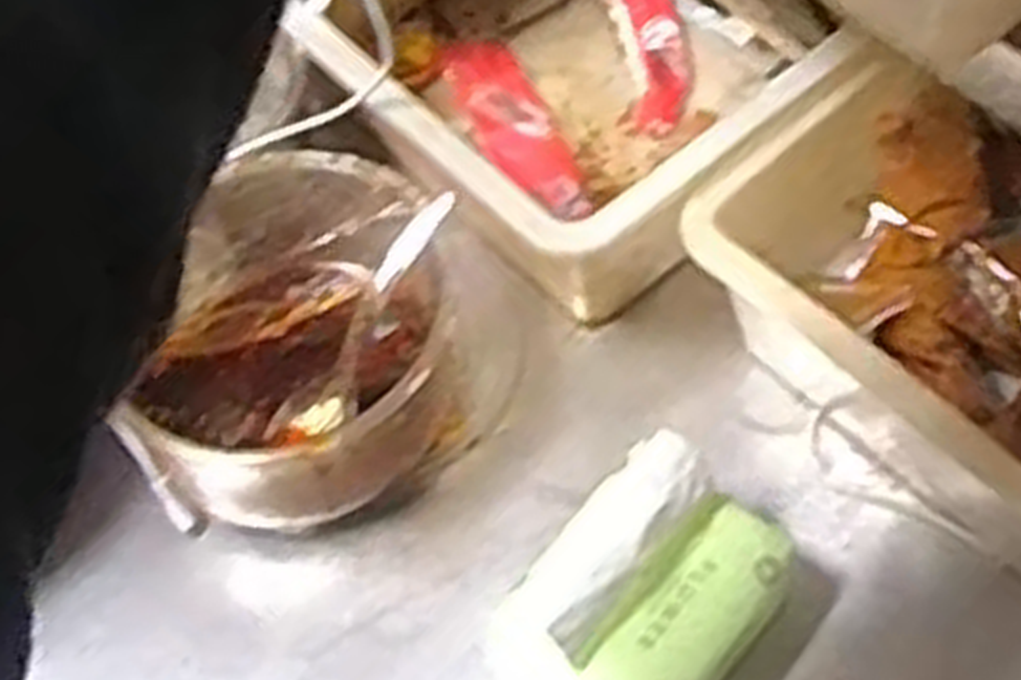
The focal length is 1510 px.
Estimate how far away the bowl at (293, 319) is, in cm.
76.1
